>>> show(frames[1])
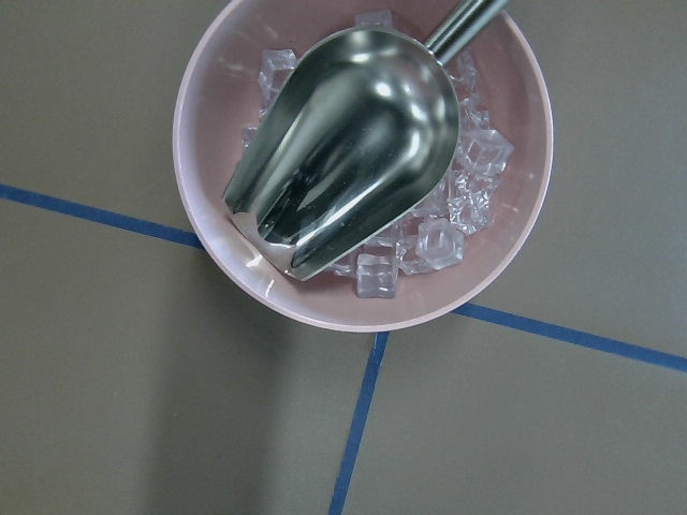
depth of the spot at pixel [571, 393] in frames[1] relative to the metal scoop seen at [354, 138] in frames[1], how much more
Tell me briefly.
Just about 0.100 m.

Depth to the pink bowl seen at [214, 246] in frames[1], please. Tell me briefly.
Roughly 0.271 m from the viewpoint.

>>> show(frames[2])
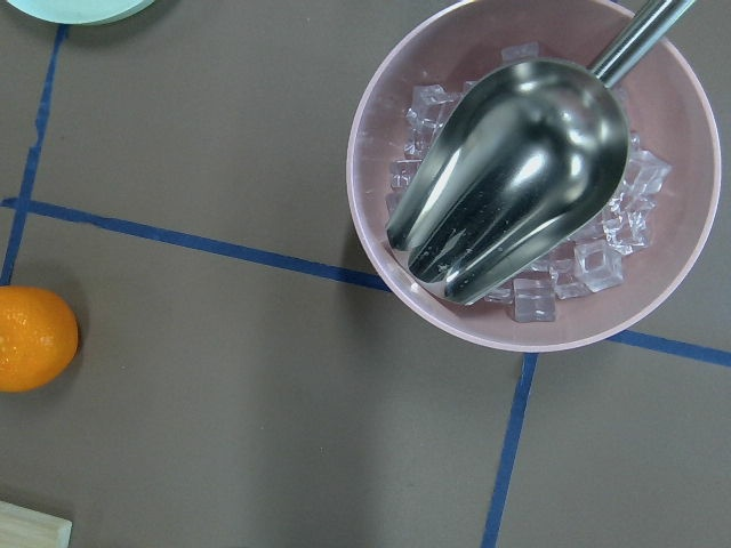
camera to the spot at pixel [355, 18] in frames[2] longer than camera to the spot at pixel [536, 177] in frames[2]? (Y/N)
Y

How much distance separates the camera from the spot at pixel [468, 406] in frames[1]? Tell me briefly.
Close to 0.365 m.

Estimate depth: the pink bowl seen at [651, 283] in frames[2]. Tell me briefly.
About 0.299 m from the camera.

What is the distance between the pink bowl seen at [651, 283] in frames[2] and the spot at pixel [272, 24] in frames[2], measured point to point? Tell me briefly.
Just about 0.320 m.

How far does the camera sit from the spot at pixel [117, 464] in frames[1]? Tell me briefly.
About 0.369 m from the camera.

